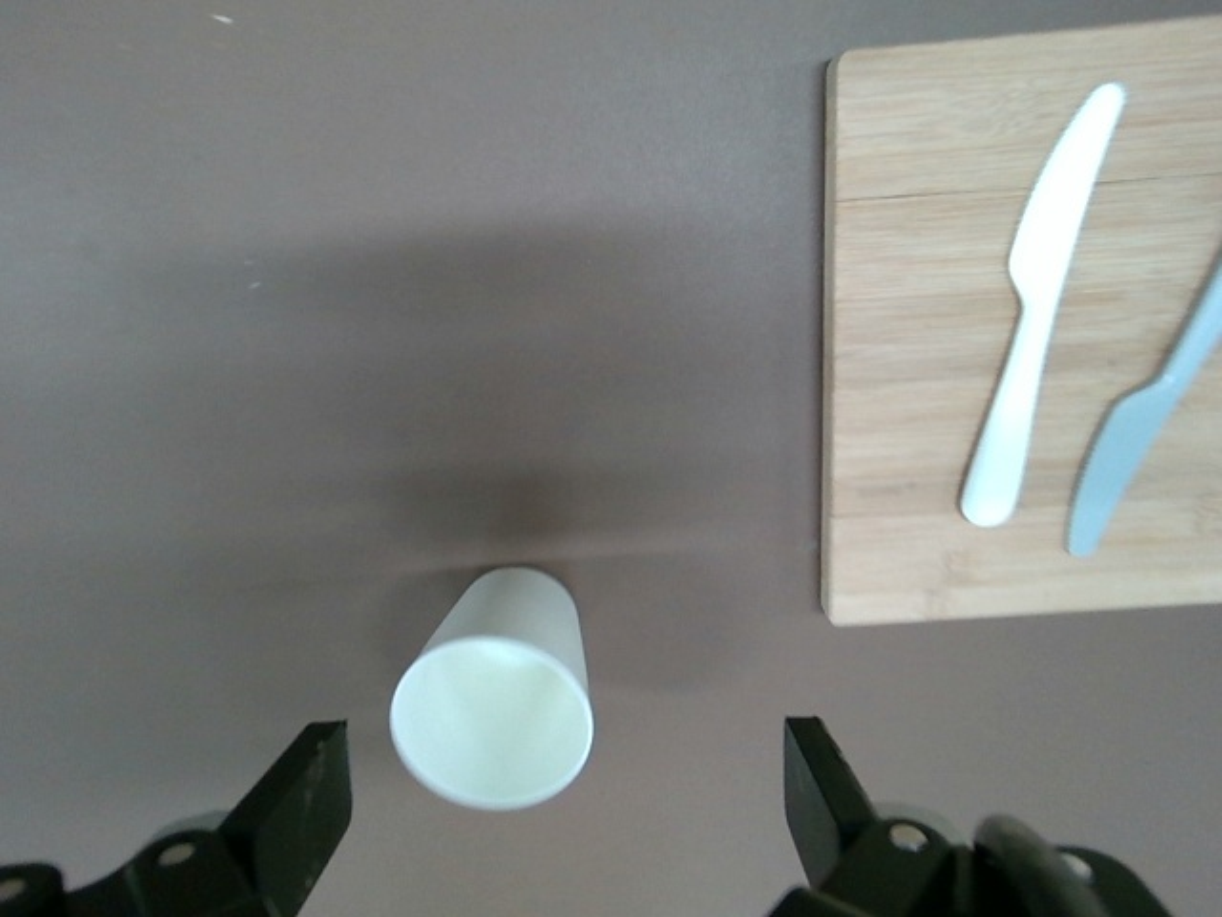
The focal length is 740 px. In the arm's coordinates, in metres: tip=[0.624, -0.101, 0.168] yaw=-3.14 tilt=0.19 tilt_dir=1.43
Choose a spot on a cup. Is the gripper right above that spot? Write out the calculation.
Cup: pixel (489, 707)
Spot straight below the gripper: (597, 476)
Gap right in the picture ≈ -0.047 m
Gap up in the picture ≈ -0.094 m
Picture right, in the arm's axes = (cos(yaw), sin(yaw)) = (cos(-3.14), sin(-3.14)) = (-1.000, -0.002)
Picture up, in the arm's axes = (-sin(yaw), cos(yaw)) = (0.002, -1.000)
Move = gap right · picture right + gap up · picture up = -0.047 · (-1.000, -0.002) + (-0.094) · (0.002, -1.000) = (0.047, 0.094) m
New position = tip + move = (0.624, -0.101) + (0.047, 0.094) = (0.671, -0.007) m
Length of the move = √(0.047² + 0.094²) = 0.105 m
Lined up (within 0.02 m)? 0.105 ≥ 0.02, so no
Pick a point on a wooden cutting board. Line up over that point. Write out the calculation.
Wooden cutting board: pixel (944, 132)
Spot straight below the gripper: (597, 476)
Gap right in the picture ≈ 0.133 m
Gap up in the picture ≈ 0.140 m
Picture right, in the arm's axes = (cos(yaw), sin(yaw)) = (cos(-3.14), sin(-3.14)) = (-1.000, -0.002)
Picture up, in the arm's axes = (-sin(yaw), cos(yaw)) = (0.002, -1.000)
Move = gap right · picture right + gap up · picture up = 0.133 · (-1.000, -0.002) + 0.140 · (0.002, -1.000) = (-0.133, -0.140) m
New position = tip + move = (0.624, -0.101) + (-0.133, -0.140) = (0.491, -0.241) m
Length of the move = √((-0.133)² + (-0.140)²) = 0.193 m
Already lined up (within 0.02 m)? 0.193 ≥ 0.02, so no
